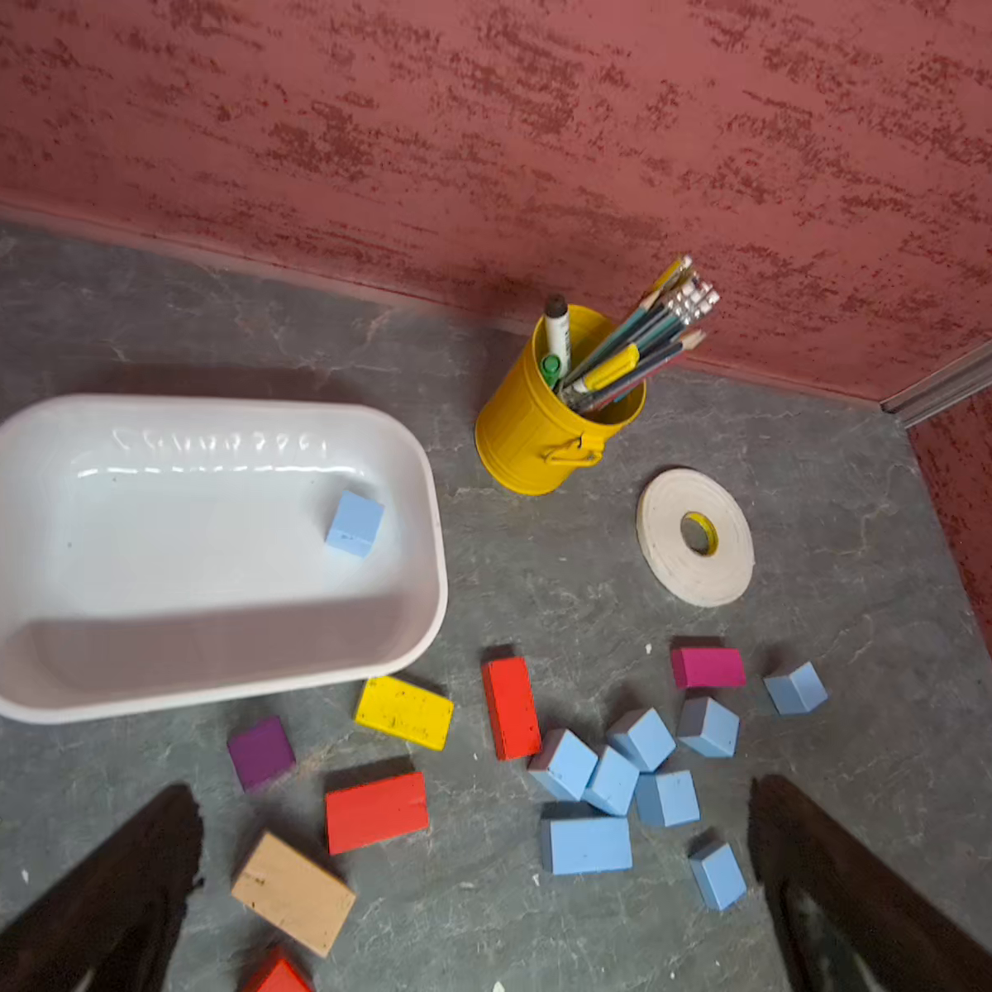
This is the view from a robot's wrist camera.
(1) Using a heat-style depth colormap where near is light and far is dark, would the wooden block located at x=285, y=886 or the tape roll located at x=704, y=576 be the darker patch? Answer the tape roll located at x=704, y=576 or the wooden block located at x=285, y=886.
Solution: the tape roll
(2) Which side edge of the image does the wooden block located at x=285, y=886 manage to be nearer to than the blue block located at x=638, y=735, right or left?
Solution: left
(3) Reading the picture like a line of English text, which of the tape roll located at x=704, y=576 or the red block located at x=379, y=811 would you reach last?
Solution: the tape roll
(4) Looking at a transparency of this image from the side where it reads correctly, is the tape roll located at x=704, y=576 to the right or left?
Solution: right
(5) If the wooden block located at x=285, y=886 rolls and bumps the blue block located at x=638, y=735, does the blue block located at x=638, y=735 get pushed right or left as the camera sees it?
Solution: right
